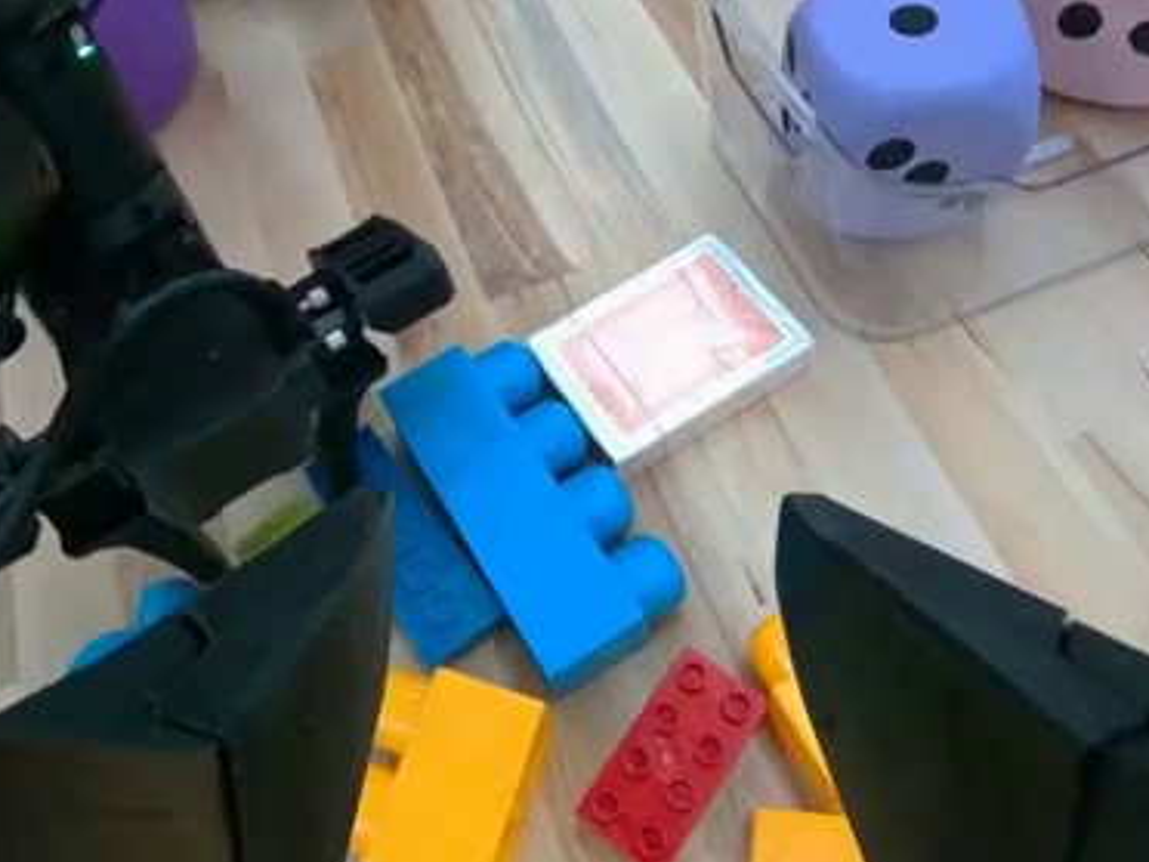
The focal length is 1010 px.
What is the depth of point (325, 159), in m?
0.497
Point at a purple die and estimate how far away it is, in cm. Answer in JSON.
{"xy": [909, 50], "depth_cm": 35.7}
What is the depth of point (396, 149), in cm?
49.2
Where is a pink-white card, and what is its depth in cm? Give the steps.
Location: (684, 344)
Opposite edges: (576, 408), (767, 294)
Span in pixels = √((767 − 576)² + (408 − 294)²) = 222 px
Physical span ≈ 8.8 cm
Distance = focal length × physical span ÷ span in pixels = 1010 × 8.8 ÷ 222 = 40.0 cm
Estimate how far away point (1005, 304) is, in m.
0.393
